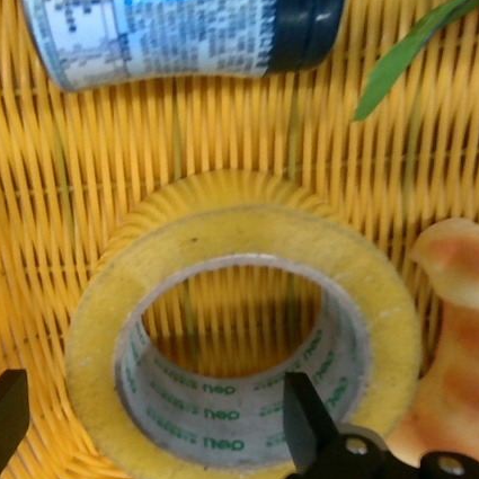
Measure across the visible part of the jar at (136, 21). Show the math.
Real size ≈ 7.7 cm
Opposite edges: (27, 21), (339, 21)
Size in pixels = 339 - 27 = 312 px
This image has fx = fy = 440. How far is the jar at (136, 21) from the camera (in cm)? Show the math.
Depth = focal length · real size / size in pixels = 440 · 7.7 / 312 = 10.9 cm
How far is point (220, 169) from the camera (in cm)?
16.5
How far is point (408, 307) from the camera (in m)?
0.13
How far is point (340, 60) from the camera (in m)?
0.15
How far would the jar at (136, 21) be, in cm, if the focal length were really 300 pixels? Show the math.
Depth = focal length · real size / size in pixels = 300 · 7.7 / 312 = 7.4 cm
